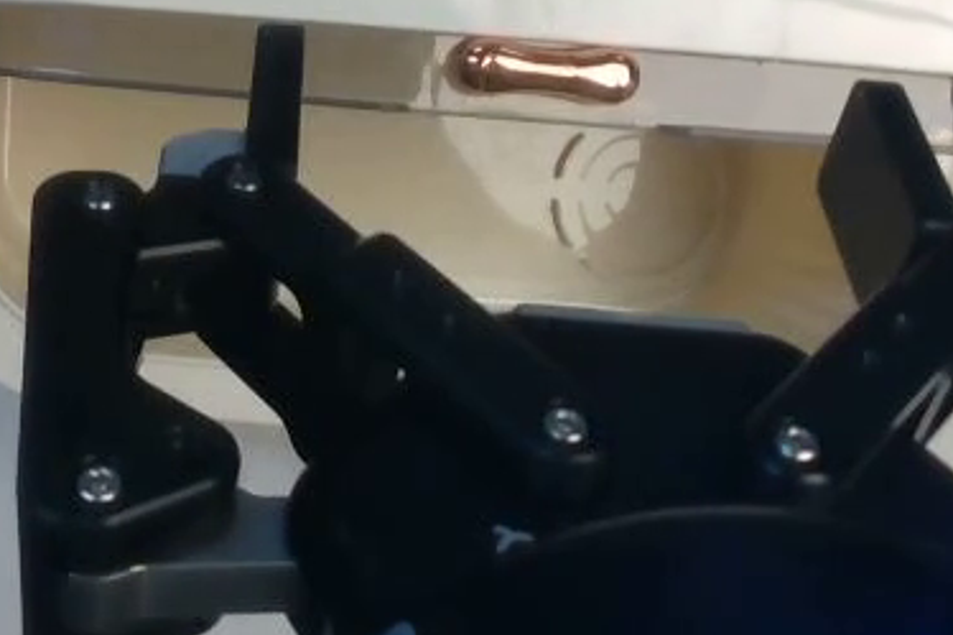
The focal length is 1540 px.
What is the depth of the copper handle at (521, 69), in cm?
36.9
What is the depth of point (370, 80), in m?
0.370
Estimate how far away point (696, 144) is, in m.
0.625
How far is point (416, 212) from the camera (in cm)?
62.5
